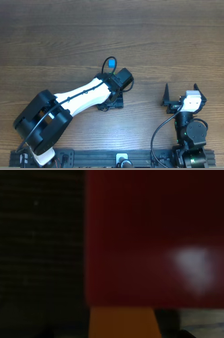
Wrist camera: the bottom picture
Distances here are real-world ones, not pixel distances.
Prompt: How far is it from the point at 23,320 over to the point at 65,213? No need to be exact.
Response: 5 centimetres

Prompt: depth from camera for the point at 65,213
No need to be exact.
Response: 7 centimetres

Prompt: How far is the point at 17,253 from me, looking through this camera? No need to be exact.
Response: 8 centimetres

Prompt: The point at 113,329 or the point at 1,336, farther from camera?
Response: the point at 1,336

